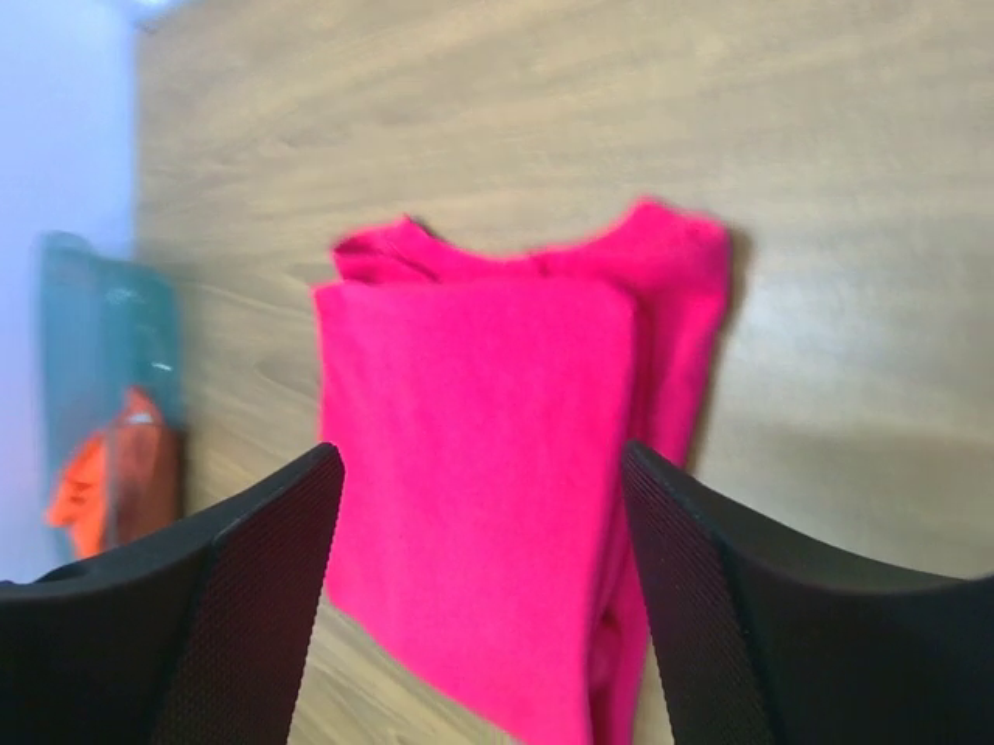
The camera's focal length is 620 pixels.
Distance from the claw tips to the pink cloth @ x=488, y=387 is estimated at 14.2 centimetres.
